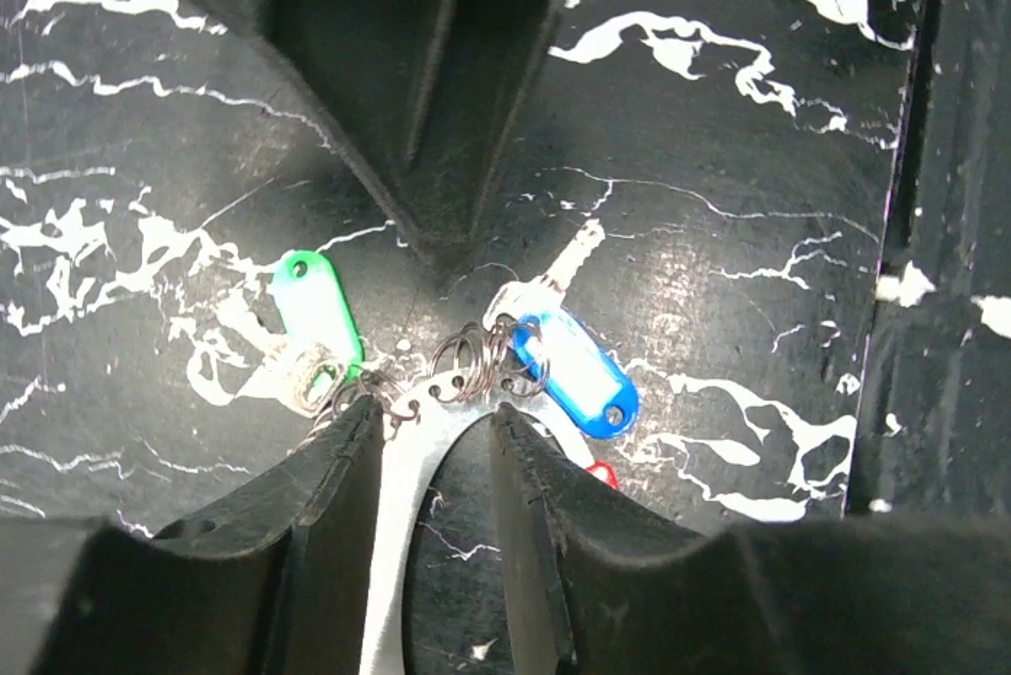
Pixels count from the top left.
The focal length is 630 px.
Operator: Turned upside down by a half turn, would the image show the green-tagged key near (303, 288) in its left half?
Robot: no
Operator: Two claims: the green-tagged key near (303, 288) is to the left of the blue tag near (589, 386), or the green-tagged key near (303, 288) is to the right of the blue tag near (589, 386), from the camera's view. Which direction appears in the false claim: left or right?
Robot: right
